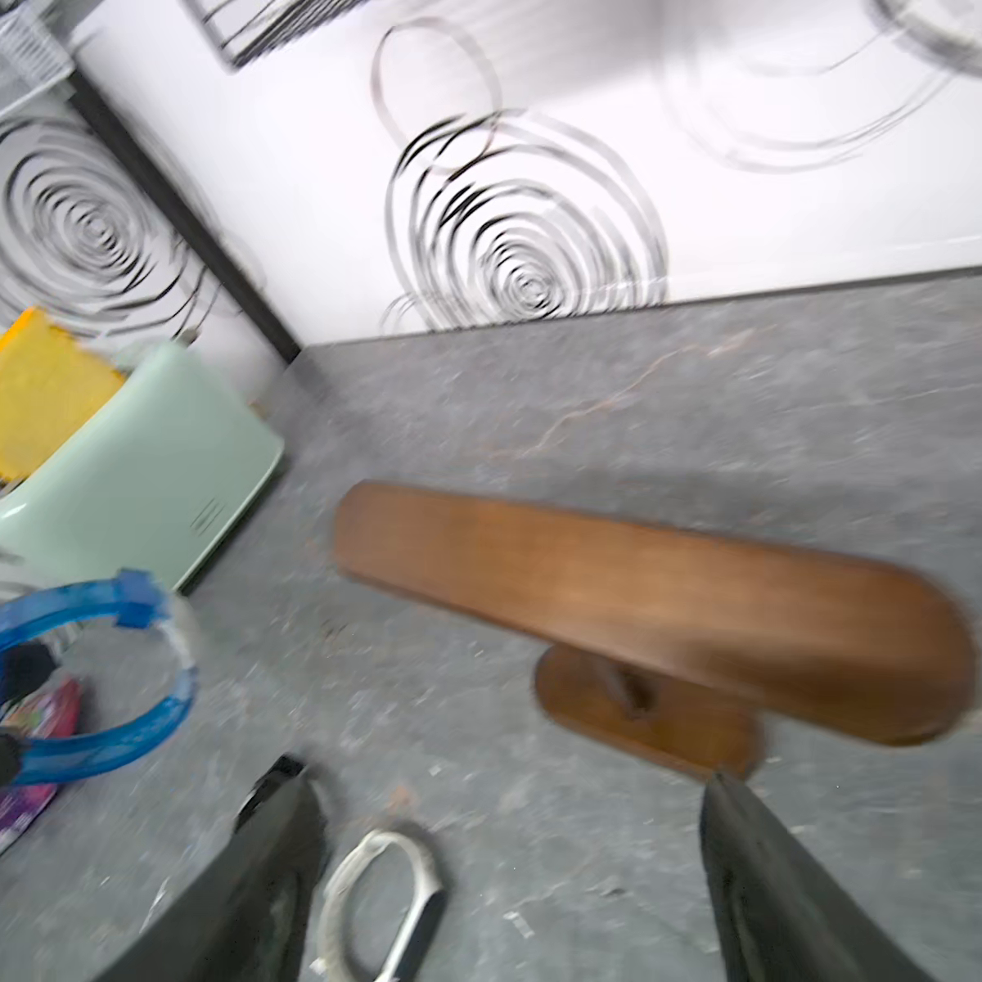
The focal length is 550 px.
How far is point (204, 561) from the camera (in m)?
0.570
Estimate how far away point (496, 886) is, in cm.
28.5
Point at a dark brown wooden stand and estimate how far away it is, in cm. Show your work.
Location: (656, 718)
Edges: (535, 674), (761, 754)
Apparent size = √((761 - 535)² + (754 - 674)²) = 240 px
Physical size ≈ 12.4 cm
Distance = focal length · physical size / apparent size = 550 · 12.4 / 240 = 28.4 cm
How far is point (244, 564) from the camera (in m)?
0.544
